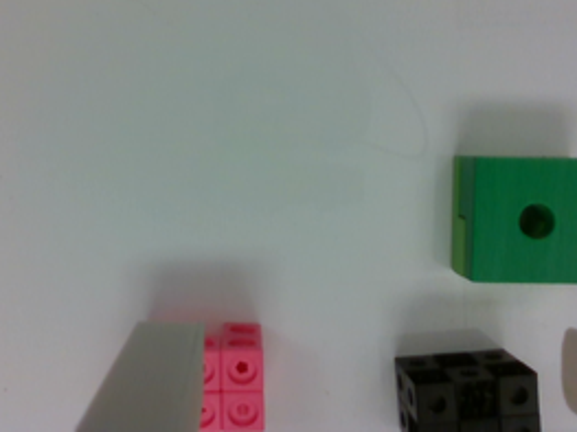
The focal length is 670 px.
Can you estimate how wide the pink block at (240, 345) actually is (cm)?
Width-wise, the pink block at (240, 345) comes in at 1.8 cm.
